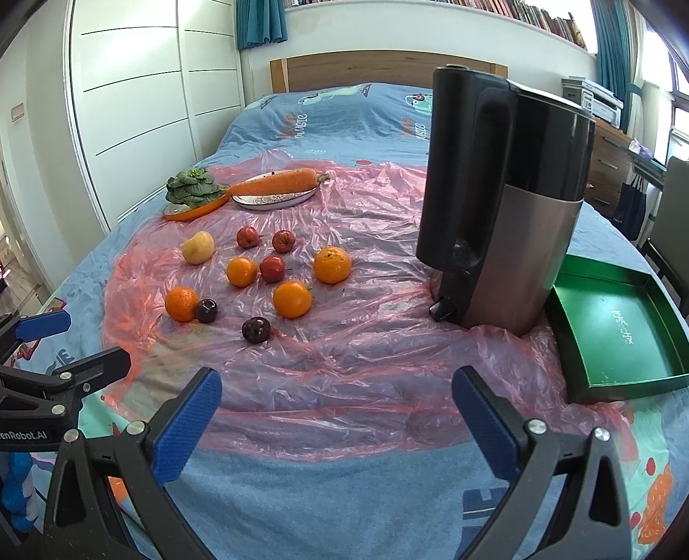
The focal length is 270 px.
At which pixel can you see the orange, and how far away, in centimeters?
[292,298], 27.6 centimeters

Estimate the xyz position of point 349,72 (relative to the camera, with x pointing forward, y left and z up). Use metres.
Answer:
(1.371, -0.041, 1.325)

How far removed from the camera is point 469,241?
0.698 ft

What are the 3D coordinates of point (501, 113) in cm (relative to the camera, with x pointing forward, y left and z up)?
(13.5, -10.5, 11.2)

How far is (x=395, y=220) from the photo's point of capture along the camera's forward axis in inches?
15.65

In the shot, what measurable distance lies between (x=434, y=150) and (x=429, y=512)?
23.8 cm

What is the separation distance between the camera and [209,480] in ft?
0.477

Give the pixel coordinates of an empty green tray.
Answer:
(619, 333)

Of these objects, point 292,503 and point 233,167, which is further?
point 233,167

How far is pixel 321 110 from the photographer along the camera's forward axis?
1072 millimetres

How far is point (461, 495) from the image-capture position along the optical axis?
13.3cm

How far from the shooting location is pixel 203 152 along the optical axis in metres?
1.310

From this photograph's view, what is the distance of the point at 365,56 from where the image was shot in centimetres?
128.6

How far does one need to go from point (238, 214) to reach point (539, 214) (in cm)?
46.3

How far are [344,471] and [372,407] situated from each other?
5.6 cm

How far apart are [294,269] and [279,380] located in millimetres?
155

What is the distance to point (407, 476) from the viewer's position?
0.152m

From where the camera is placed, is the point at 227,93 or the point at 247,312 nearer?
the point at 247,312

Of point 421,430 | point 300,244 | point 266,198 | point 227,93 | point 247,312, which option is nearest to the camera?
point 421,430
